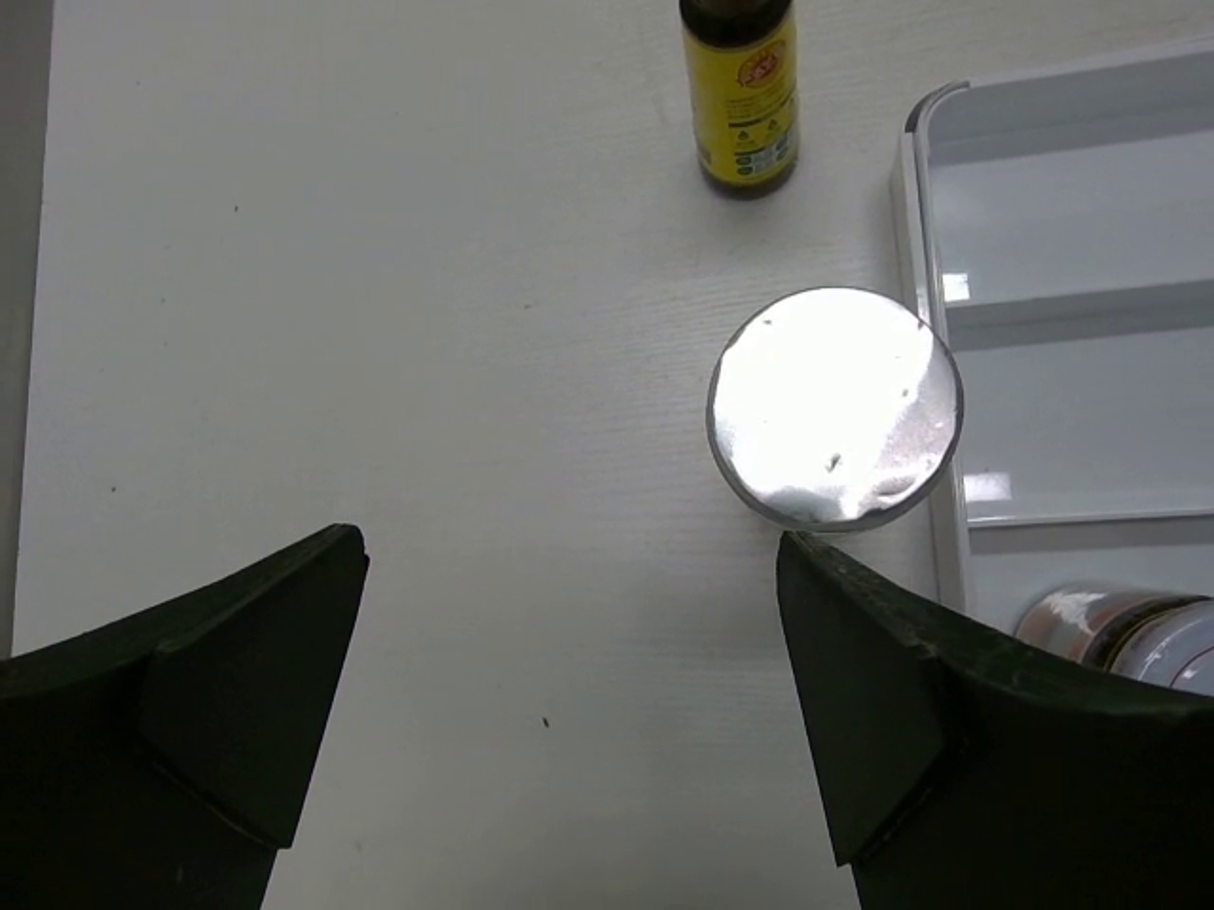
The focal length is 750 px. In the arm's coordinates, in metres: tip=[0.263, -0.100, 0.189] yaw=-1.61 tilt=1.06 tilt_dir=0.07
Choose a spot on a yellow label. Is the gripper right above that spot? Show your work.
Yellow label: at (744, 86)
Spot straight below the gripper: (665, 568)
Error right in the picture ~ 0.041 m
Error up in the picture ~ 0.163 m
Picture right, in the arm's axes = (cos(yaw), sin(yaw)) = (cos(-1.61), sin(-1.61)) = (-0.039, -0.999)
Picture up, in the arm's axes = (-sin(yaw), cos(yaw)) = (0.999, -0.039)
Move = error right * picture right + error up * picture up = 0.041 * (-0.039, -0.999) + 0.163 * (0.999, -0.039) = (0.161, -0.047) m
New position = tip + move = (0.263, -0.100) + (0.161, -0.047) = (0.424, -0.147) m
Length of the move = sqrt(0.161**2 + (-0.047)**2) = 0.168 m
Lined up (within 0.02 m)? 0.168 >= 0.02, so no
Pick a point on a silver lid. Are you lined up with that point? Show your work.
Silver lid: at (837, 408)
Spot straight below the gripper: (665, 568)
Error right in the picture ~ 0.057 m
Error up in the picture ~ 0.032 m
Picture right, in the arm's axes = (cos(yaw), sin(yaw)) = (cos(-1.61), sin(-1.61)) = (-0.039, -0.999)
Picture up, in the arm's axes = (-sin(yaw), cos(yaw)) = (0.999, -0.039)
Move = error right * picture right + error up * picture up = 0.057 * (-0.039, -0.999) + 0.032 * (0.999, -0.039) = (0.030, -0.058) m
New position = tip + move = (0.263, -0.100) + (0.030, -0.058) = (0.293, -0.158) m
Length of the move = sqrt(0.030**2 + (-0.058)**2) = 0.065 m
Lined up (within 0.02 m)? 0.065 >= 0.02, so no
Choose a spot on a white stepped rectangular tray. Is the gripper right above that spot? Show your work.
White stepped rectangular tray: at (1055, 190)
Spot straight below the gripper: (665, 568)
Error right in the picture ~ 0.163 m
Error up in the picture ~ 0.150 m
Picture right, in the arm's axes = (cos(yaw), sin(yaw)) = (cos(-1.61), sin(-1.61)) = (-0.039, -0.999)
Picture up, in the arm's axes = (-sin(yaw), cos(yaw)) = (0.999, -0.039)
Move = error right * picture right + error up * picture up = 0.163 * (-0.039, -0.999) + 0.150 * (0.999, -0.039) = (0.143, -0.169) m
New position = tip + move = (0.263, -0.100) + (0.143, -0.169) = (0.406, -0.269) m
Length of the move = sqrt(0.143**2 + (-0.169)**2) = 0.221 m
Lined up (within 0.02 m)? 0.221 >= 0.02, so no
